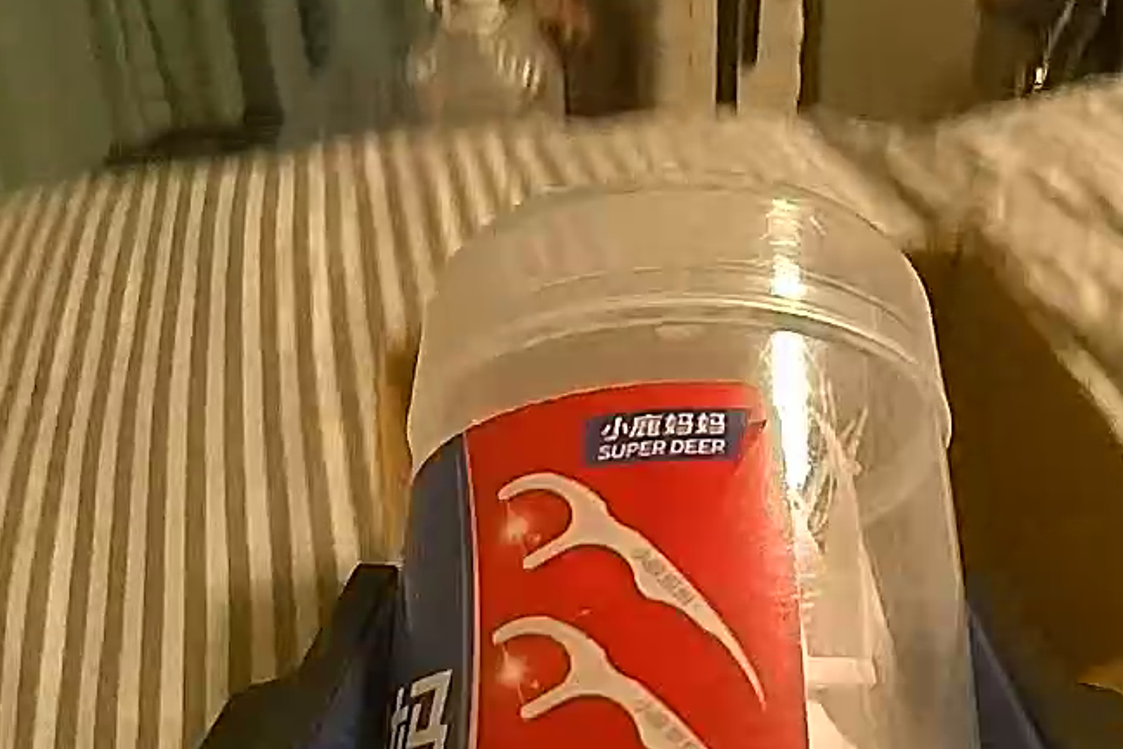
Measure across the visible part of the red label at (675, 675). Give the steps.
Physical span ≈ 2.6 cm
Edges: (473, 675), (801, 675)
Span in the image = 801 - 473 = 328 px
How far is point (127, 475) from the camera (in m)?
0.42
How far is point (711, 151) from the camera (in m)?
0.62
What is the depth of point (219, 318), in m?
0.50
